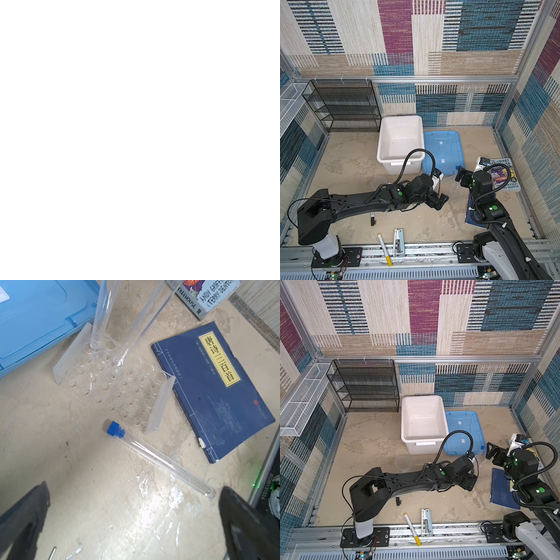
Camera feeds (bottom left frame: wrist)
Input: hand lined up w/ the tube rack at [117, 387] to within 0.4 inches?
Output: No.
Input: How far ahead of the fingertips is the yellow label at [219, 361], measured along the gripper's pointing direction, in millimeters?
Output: 226
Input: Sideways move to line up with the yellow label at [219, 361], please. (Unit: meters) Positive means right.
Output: 0.148
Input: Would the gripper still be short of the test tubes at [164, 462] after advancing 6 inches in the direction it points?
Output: No.
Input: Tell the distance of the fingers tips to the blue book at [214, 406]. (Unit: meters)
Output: 0.219
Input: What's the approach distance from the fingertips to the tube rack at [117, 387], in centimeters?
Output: 16.3
